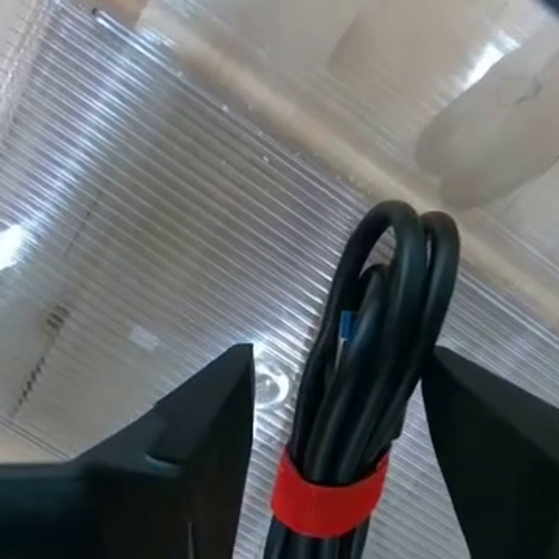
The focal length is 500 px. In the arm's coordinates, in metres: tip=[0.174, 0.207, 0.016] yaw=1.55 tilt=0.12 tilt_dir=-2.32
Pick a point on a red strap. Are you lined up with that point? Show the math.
Red strap: at (331, 494)
Going straight down, the gripper lands at: (352, 371)
Offset right in the image ≈ -0.004 m
Offset up in the image ≈ -0.023 m
Image right, in the arm's axes = (cos(yaw), sin(yaw)) = (cos(1.55), sin(1.55)) = (0.021, 1.000)
Image up, in the arm's axes = (-sin(yaw), cos(yaw)) = (-1.000, 0.021)
Move = offset right × image right + offset up × image up = -0.004 × (0.021, 1.000) + (-0.023) × (-1.000, 0.021) = (0.023, -0.004) m
New position = tip + move = (0.174, 0.207) + (0.023, -0.004) = (0.197, 0.203) m
Distance to move = √(0.023² + (-0.004)²) = 0.023 m
Lined up (within 0.02 m)? 0.023 ≥ 0.02, so no
